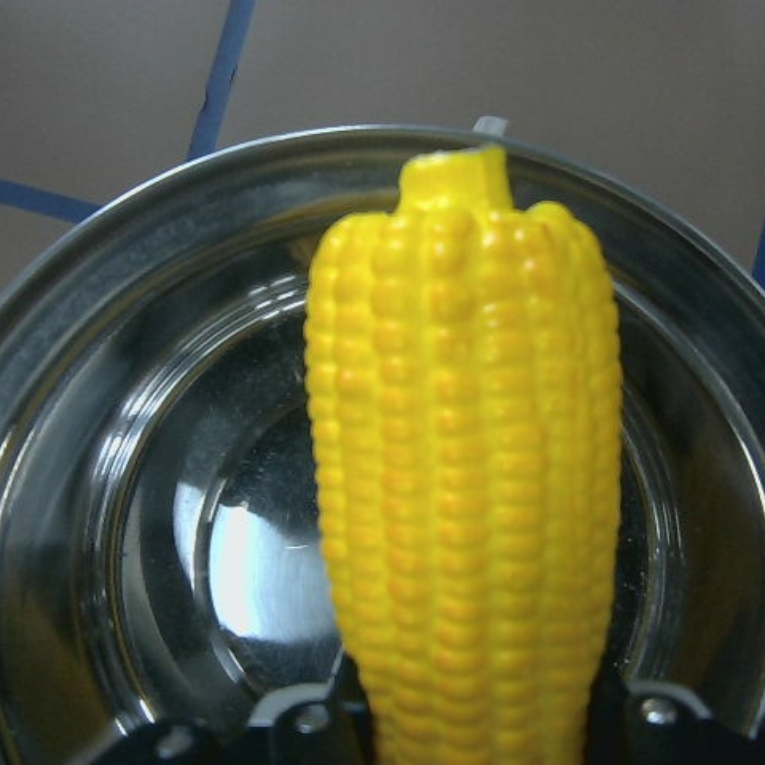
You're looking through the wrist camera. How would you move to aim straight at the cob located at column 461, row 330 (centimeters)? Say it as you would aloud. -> left: zero centimetres, up: seven centimetres
